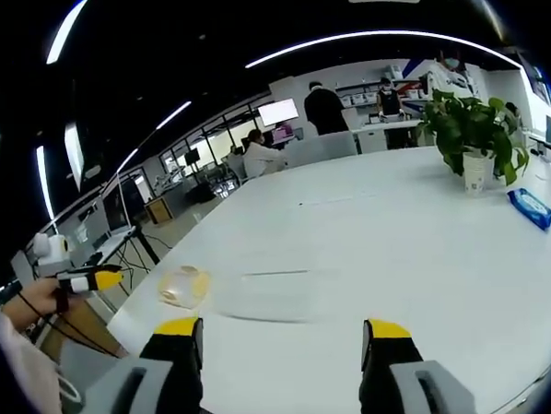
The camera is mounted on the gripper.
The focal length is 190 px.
The camera sees pixel (125, 225) at a depth of 0.618 m.
Pixel (160, 275) lies at roughly 0.510 m from the camera.
Relative to the camera, pixel (381, 87) sits at a depth of 3.384 m.
